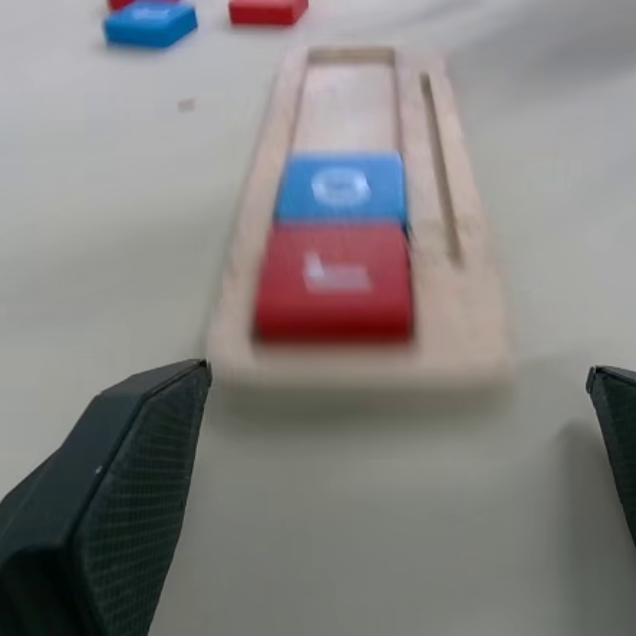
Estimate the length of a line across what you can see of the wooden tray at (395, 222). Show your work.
True span ≈ 5.7 cm
Opposite edges: (237, 215), (485, 226)
Span in the image = sqrt((485 - 237)^2 + (226 - 215)^2) = 248 px
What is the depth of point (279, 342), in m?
0.104
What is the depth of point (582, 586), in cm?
8.4
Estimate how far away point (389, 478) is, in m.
0.097
